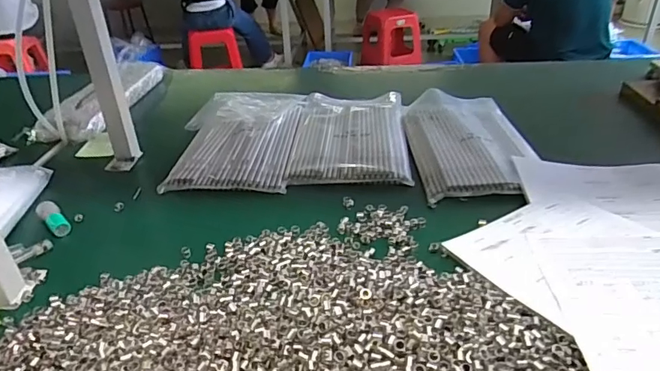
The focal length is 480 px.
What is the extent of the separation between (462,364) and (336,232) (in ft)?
0.77

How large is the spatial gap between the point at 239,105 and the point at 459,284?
571 mm

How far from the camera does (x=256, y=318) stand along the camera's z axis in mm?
455

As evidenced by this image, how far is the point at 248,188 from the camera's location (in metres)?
0.70

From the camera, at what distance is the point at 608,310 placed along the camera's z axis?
441mm

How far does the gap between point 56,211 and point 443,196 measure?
0.53 meters

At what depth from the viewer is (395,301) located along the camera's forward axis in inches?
18.20

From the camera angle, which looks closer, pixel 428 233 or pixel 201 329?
pixel 201 329

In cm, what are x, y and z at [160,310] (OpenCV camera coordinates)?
(-16.8, 12.4, 47.5)

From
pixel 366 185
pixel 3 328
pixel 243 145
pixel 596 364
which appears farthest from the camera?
pixel 243 145

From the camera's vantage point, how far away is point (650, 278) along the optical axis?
1.560 ft

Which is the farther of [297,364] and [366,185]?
[366,185]

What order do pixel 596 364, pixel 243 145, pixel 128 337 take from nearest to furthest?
pixel 596 364 < pixel 128 337 < pixel 243 145

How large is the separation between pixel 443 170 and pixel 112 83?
1.698ft

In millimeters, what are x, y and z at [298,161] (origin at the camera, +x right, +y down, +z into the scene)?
(-49, -37, 740)

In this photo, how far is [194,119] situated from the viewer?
92.6 centimetres

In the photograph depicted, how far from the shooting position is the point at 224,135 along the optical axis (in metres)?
0.80

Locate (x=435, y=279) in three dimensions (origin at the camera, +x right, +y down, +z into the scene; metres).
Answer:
(0.110, 0.098, 0.498)

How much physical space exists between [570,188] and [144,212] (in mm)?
593

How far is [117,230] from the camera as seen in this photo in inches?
26.06

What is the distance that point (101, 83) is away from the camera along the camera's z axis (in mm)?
730

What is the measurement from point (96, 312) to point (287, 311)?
0.19 m

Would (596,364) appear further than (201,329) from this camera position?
No
